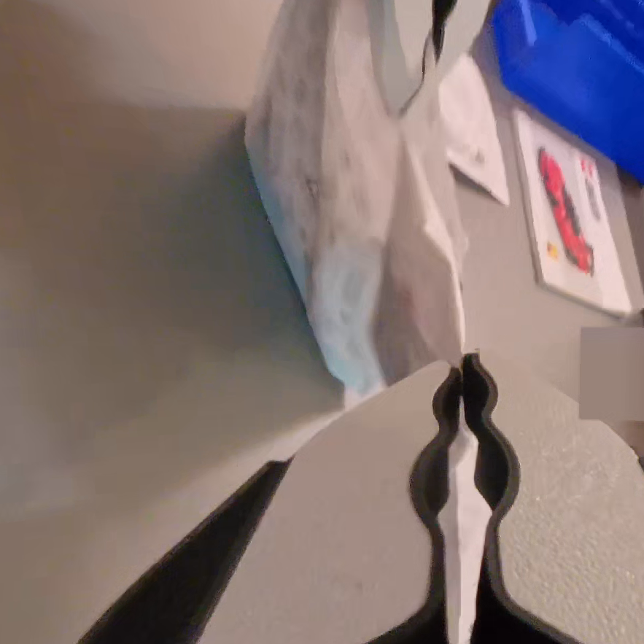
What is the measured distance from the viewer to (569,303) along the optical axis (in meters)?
0.504

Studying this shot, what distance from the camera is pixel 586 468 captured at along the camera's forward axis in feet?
0.271

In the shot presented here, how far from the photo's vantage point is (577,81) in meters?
0.572

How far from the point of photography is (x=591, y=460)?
0.084 meters

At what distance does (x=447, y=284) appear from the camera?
19.3 cm

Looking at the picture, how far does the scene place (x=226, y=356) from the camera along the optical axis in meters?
0.322

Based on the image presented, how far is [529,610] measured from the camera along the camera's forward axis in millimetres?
62

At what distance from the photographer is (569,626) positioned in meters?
0.059

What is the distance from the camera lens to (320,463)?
0.312 ft
